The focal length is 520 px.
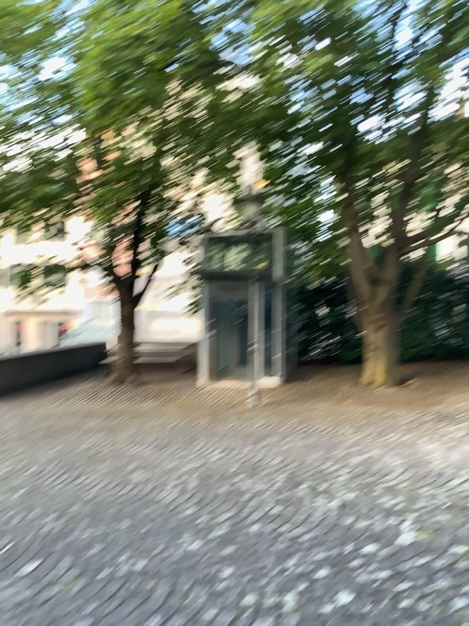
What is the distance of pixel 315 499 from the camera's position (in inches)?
150

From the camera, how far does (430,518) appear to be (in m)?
3.32

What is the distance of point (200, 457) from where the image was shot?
4.86 m

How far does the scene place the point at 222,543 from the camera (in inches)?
127

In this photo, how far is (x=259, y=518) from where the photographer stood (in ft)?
11.7

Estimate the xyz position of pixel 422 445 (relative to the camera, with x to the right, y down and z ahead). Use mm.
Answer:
(1697, 1245, 4652)

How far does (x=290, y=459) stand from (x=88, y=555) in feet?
6.64

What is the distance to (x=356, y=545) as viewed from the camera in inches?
121

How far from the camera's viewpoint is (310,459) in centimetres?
458

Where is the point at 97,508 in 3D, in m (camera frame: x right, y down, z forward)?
(-1.02, 1.53, 3.91)

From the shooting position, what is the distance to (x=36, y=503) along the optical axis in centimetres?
410

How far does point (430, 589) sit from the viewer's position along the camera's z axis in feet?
8.18

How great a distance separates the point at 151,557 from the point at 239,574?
0.60 meters

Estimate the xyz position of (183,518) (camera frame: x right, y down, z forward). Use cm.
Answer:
(-35, 149, 365)
